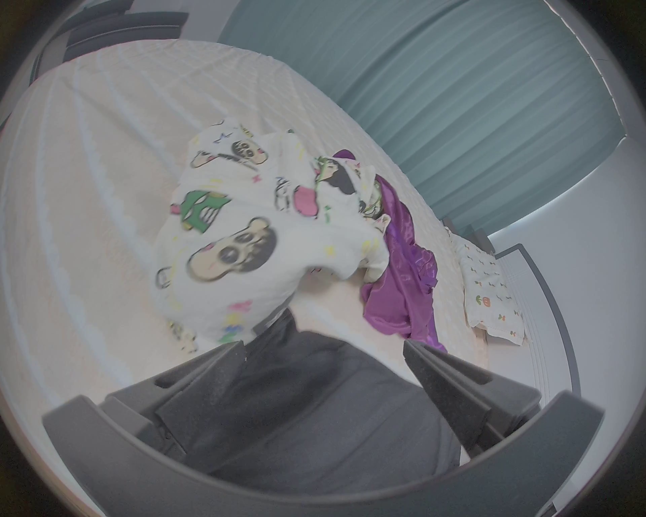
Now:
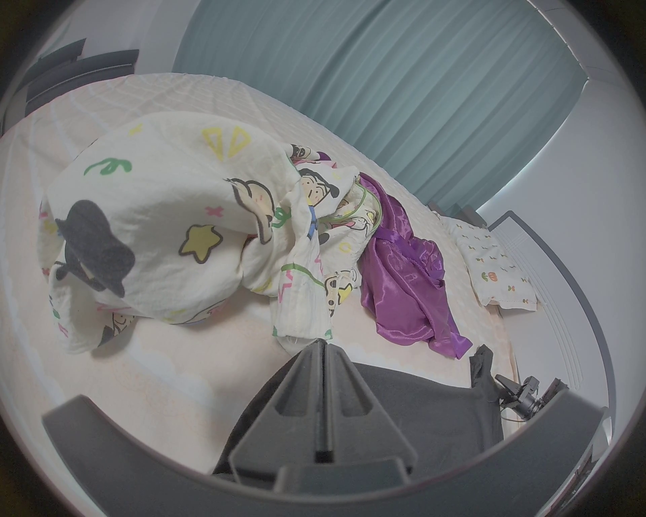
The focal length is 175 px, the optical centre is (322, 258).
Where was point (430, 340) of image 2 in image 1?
[407, 336]
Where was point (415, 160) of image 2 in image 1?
[439, 174]
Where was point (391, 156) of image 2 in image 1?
[416, 164]
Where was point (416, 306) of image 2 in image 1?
[403, 303]
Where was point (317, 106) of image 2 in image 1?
[355, 100]
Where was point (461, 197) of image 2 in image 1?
[476, 219]
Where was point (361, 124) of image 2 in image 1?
[393, 128]
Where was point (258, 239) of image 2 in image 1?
moved
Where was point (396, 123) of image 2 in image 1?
[428, 134]
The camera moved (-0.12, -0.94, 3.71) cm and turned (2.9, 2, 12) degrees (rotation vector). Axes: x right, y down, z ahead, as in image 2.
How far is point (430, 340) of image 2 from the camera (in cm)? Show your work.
Match in image 1: (407, 336)
Lens distortion: too large to triangulate
Depth ≈ 22.4 cm
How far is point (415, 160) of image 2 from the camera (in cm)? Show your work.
Match in image 1: (439, 174)
Lens distortion: too large to triangulate
Depth ≈ 116.1 cm
